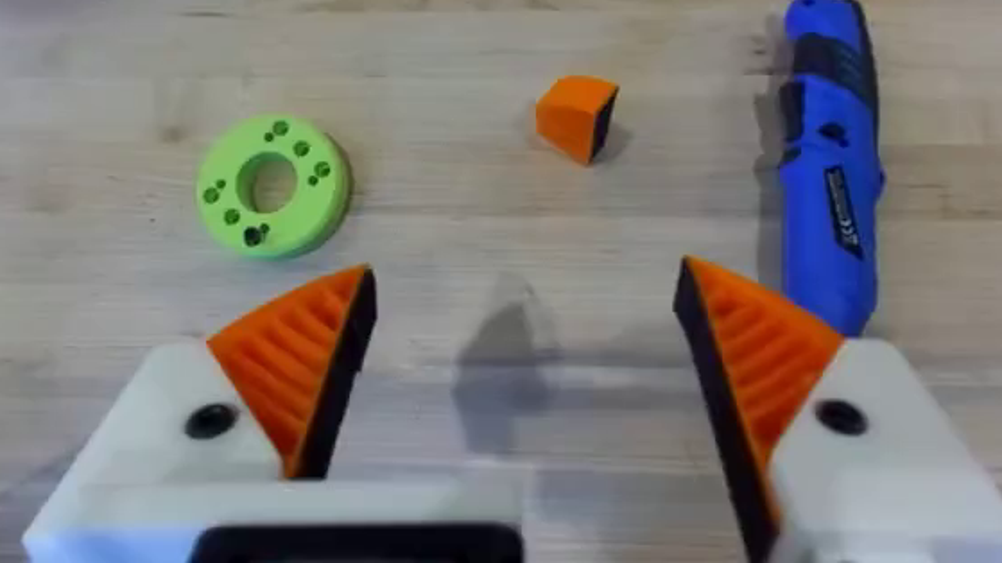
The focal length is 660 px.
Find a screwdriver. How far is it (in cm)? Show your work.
Pixel: (829, 160)
Opposite edges: (780, 166), (878, 164)
Apparent span = sqrt((878 - 780)^2 + (166 - 164)^2) = 98 px
True span: about 5.2 cm
Depth = focal length * true span / apparent span = 660 * 5.2 / 98 = 35.0 cm
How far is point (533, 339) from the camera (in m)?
0.391
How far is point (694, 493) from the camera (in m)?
0.371
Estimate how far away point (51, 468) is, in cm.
38.9
